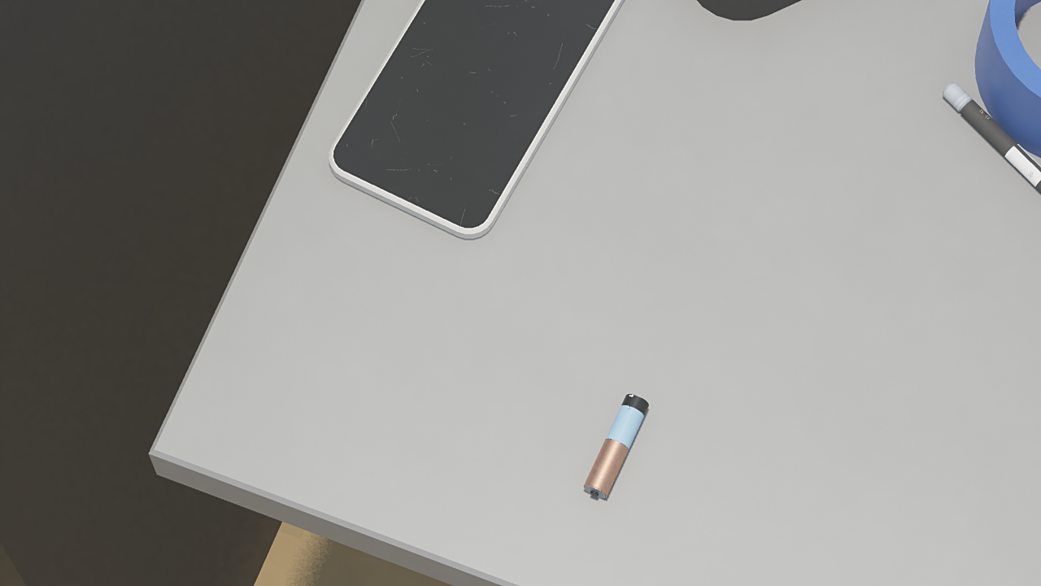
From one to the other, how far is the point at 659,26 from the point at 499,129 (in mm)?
88

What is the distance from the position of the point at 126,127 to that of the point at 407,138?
0.623ft

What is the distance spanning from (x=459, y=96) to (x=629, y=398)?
0.516ft

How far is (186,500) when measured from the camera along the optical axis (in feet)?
5.520

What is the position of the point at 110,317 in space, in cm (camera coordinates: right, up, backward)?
(-20.6, -1.2, -141.1)

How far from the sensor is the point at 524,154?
1.200 m

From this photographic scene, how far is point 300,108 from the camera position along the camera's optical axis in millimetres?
1626

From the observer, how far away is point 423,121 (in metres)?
1.207

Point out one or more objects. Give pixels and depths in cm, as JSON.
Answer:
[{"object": "battery", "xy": [616, 446], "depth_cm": 114.5}]

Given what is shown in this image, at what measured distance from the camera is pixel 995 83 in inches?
46.82

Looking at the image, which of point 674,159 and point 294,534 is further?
point 294,534

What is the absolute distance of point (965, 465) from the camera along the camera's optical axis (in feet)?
3.773

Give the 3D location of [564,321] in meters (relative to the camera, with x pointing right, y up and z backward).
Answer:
(0.018, -0.012, -1.178)

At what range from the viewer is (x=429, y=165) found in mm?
1198

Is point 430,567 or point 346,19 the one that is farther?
point 346,19

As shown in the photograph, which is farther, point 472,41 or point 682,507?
point 472,41

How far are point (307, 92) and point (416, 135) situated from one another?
0.434 meters

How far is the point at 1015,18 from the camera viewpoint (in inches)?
48.31
